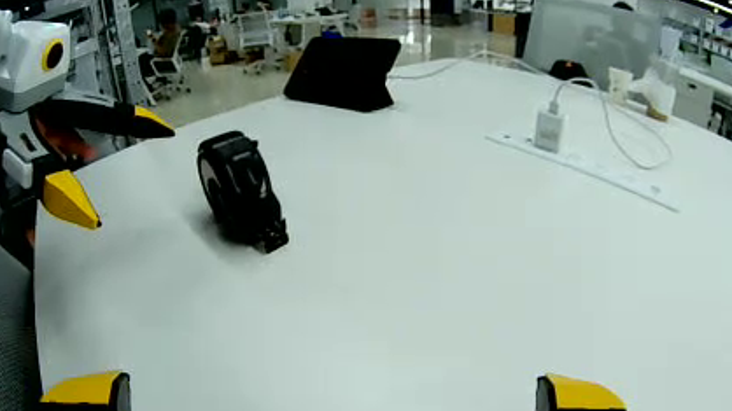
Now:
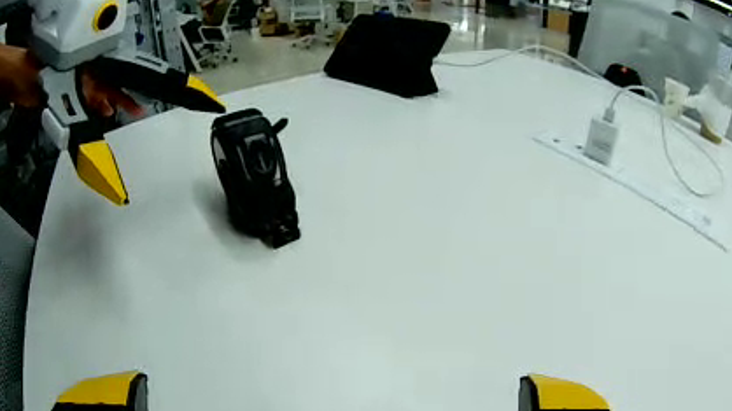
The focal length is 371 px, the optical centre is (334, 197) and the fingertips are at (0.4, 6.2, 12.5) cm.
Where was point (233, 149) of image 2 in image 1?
[223, 167]
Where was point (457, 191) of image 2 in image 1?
[423, 189]
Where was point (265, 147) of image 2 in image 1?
[252, 163]
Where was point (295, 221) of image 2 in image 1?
[283, 227]
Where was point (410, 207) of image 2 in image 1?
[383, 207]
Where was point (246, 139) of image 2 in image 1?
[233, 157]
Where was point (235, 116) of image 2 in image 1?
[220, 138]
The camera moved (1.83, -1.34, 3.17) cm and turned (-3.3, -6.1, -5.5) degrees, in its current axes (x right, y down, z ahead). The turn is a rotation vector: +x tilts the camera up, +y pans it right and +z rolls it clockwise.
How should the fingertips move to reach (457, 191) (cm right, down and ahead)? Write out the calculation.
Match in image 1: (423, 189)
Lens distortion: small
Corrected for the turn = (423, 189) rotated by (3.3, 6.1, 5.5) degrees = (468, 178)
Disparity in y = 178 - 191 = -13 px
Pixels from centre = 178 - 197 = -19 px
Depth = (focal length * move down - pixels from centre * move ahead) / disparity = (371 * (-1.34) - (-19) * 3.17) / (-13) = (-497.14 - (-60.23)) / (-13) = -436.91 / (-13) = 33.6 cm
Right of the camera ≈ 11.6 cm
Down from the camera ≈ -0.6 cm
From the fingertips = (right, down, depth) - fingertips = (11.6, -0.6, 33.6) - (0.4, 6.2, 12.5) = (11.2, -6.8, 21.1) cm
If I closed now, would that point be between the fingertips? no
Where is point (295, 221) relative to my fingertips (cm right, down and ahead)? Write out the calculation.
Match in image 1: (283, 227)
Lens distortion: small
Corrected for the turn = (283, 227) rotated by (3.3, 6.1, 5.5) degrees = (321, 202)
Disparity in x = 321 - 295 = 26 px
Pixels from centre = 321 - 334 = -13 px
Depth = (focal length * move right - pixels from centre * move ahead) / disparity = (371 * 1.83 - (-13) * 3.17) / 26 = (678.93 - (-41.21)) / 26 = 720.14 / 26 = 27.7 cm
Right of the camera = (x - centre x) * depth / focal length = (295 - 334) * 27.7 / 371 = -2.9 cm
Down from the camera = (y - centre y) * depth / focal length = (221 - 197) * 27.7 / 371 = 1.8 cm
From the fingertips = (right, down, depth) - fingertips = (-2.9, 1.8, 27.7) - (0.4, 6.2, 12.5) = (-3.3, -4.4, 15.2) cm
If I closed now, would that point be between the fingertips? no
